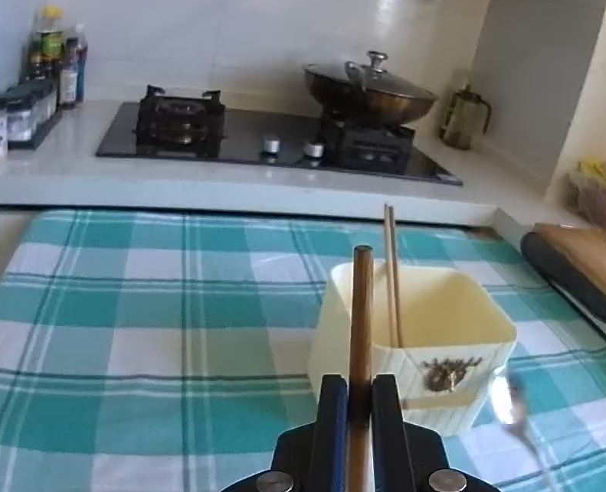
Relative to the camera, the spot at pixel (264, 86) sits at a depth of 1.271 meters.
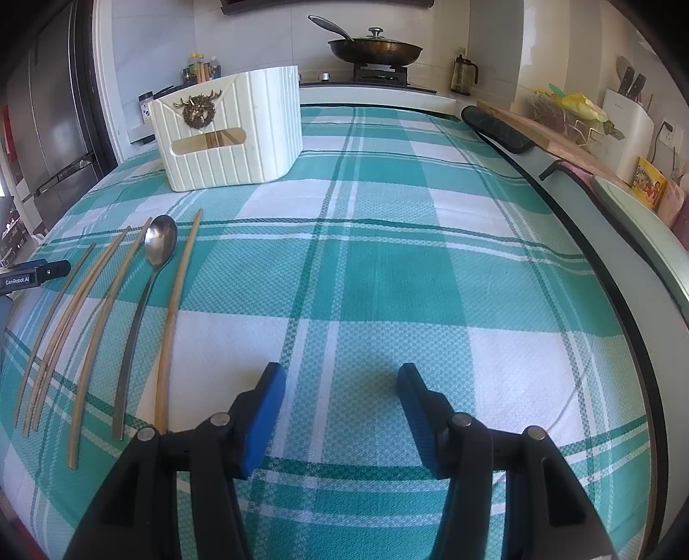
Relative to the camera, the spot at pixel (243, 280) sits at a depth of 0.166 meters.
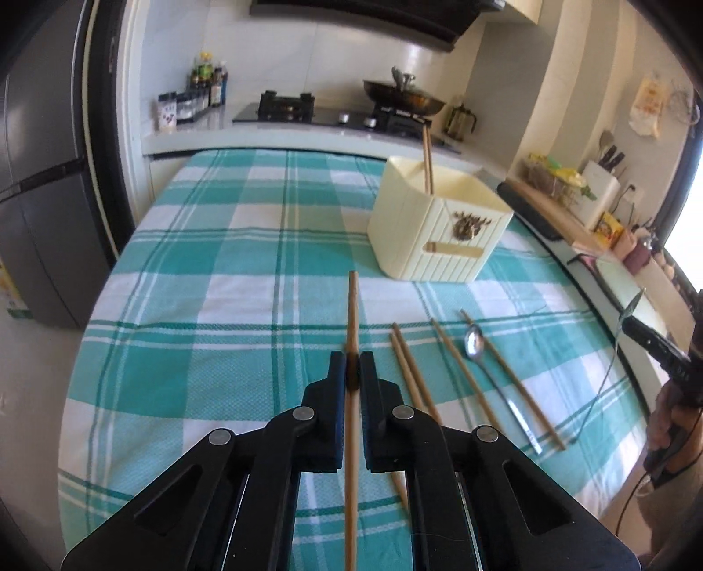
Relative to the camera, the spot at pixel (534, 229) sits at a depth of 0.583 meters.
